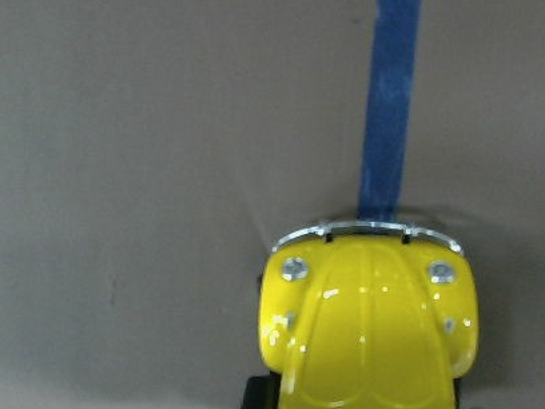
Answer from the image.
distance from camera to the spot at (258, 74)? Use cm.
14.3 cm from the camera.

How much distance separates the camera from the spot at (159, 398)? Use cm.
I'd estimate 16.3 cm.

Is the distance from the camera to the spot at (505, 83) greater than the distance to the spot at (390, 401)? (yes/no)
Yes

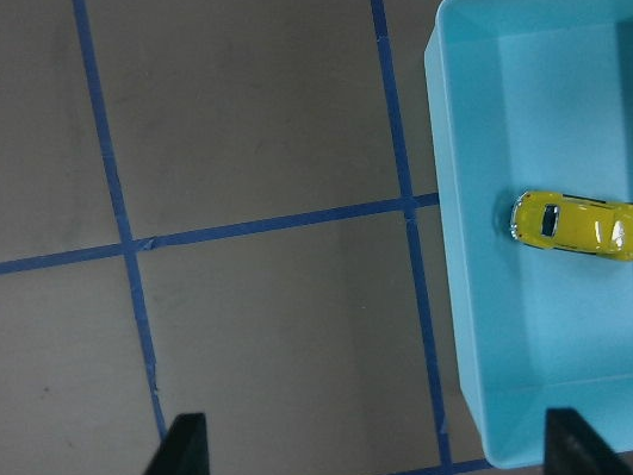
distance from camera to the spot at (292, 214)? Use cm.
46.6 cm from the camera.

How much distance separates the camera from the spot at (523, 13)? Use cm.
I'd estimate 39.4 cm.

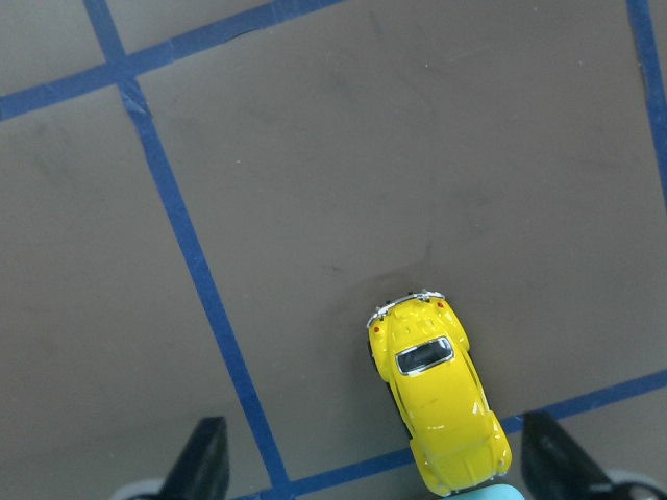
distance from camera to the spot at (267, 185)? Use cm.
23.9 cm from the camera.

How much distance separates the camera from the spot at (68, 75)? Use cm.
I'd estimate 22.9 cm.

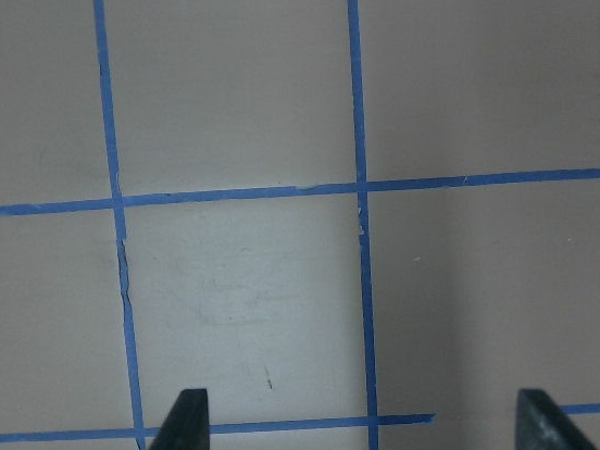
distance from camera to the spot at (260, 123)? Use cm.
49.2 cm from the camera.

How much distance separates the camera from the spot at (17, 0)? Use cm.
I'd estimate 48.9 cm.

